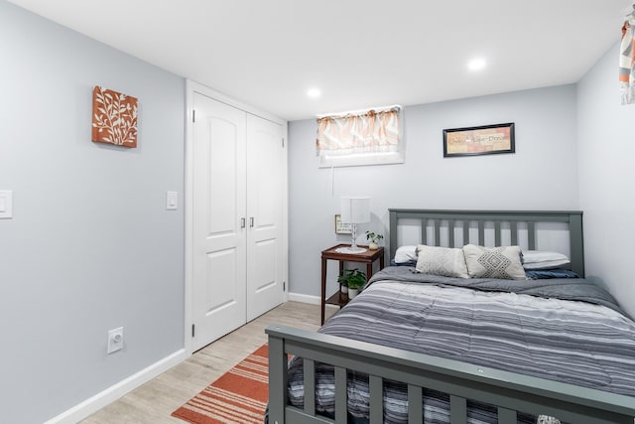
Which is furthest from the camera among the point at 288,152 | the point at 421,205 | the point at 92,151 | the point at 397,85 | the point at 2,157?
the point at 288,152

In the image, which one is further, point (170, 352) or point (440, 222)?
point (440, 222)

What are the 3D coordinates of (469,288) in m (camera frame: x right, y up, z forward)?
(1.10, -0.55, 2.24)

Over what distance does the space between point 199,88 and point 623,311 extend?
3.39 m

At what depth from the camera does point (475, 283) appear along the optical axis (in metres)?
2.27

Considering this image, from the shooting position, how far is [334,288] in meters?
3.71

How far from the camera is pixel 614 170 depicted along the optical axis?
204 centimetres

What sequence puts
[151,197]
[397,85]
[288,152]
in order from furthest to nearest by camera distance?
[288,152], [397,85], [151,197]

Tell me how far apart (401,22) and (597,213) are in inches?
80.2

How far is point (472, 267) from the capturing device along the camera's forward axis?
2.49 m

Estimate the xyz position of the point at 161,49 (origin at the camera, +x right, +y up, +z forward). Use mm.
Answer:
(-1042, 1085, 2062)

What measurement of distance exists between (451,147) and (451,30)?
4.74 ft

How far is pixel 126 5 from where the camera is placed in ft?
5.25

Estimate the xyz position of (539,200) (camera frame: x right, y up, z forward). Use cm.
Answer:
(201, 11, 281)

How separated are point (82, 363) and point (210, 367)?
0.86 m

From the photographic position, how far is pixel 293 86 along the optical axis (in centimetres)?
273

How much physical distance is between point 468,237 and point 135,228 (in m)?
2.86

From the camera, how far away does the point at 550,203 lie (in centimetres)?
277

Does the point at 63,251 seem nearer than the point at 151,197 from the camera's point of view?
Yes

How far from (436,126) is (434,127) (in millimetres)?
21

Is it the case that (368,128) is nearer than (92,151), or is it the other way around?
(92,151)

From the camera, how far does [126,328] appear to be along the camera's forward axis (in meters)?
2.11

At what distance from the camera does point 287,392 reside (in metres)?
1.25
